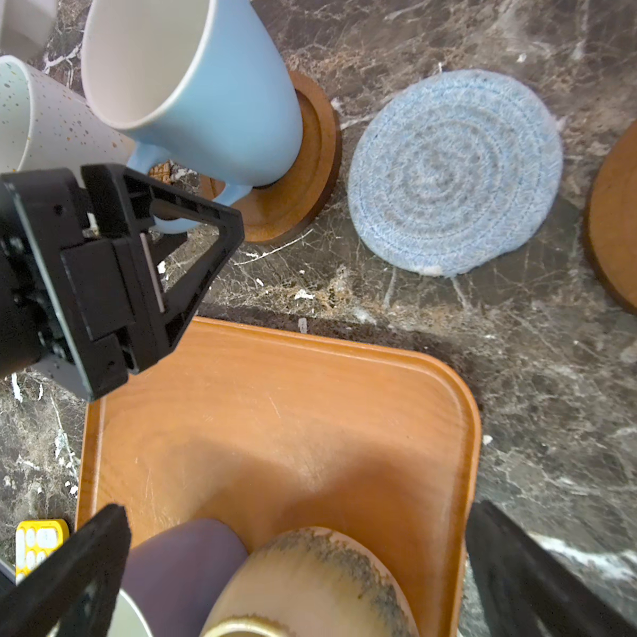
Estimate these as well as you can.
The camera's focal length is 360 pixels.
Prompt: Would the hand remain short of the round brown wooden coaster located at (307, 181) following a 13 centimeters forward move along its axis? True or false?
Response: True.

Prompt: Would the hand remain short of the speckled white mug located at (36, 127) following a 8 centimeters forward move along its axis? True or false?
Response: True.

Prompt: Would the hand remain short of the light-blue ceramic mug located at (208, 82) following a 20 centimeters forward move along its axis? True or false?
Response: False.

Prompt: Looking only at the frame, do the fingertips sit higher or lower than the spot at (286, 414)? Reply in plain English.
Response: In the frame, the fingertips appear lower than the spot at (286, 414).

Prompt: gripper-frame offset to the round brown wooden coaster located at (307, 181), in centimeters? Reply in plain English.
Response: The hand-frame displacement from the fingertips to the round brown wooden coaster located at (307, 181) is 0.7 centimeters right, 5.9 centimeters up and 18.1 centimeters forward.

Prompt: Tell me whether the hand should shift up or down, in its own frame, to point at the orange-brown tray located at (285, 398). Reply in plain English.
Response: In the gripper's own frame, the vertical direction toward the orange-brown tray located at (285, 398) is down.

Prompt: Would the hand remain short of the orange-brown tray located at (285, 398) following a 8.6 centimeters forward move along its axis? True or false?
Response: True.

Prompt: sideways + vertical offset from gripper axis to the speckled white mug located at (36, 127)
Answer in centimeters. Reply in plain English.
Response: In the end effector's frame, pointing the fingers straight at the speckled white mug located at (36, 127) calls for a shift of 15.9 centimeters left and 8.8 centimeters up.

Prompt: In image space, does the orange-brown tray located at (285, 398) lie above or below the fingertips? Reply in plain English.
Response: The orange-brown tray located at (285, 398) appears above the fingertips in the picture.

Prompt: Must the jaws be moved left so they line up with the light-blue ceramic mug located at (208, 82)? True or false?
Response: True.

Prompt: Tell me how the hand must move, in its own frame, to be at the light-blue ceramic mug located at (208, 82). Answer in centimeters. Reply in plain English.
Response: The fingertips will meet the light-blue ceramic mug located at (208, 82) after a gripper-frame move of 3.7 centimeters left, 10.4 centimeters up and 11.1 centimeters forward.

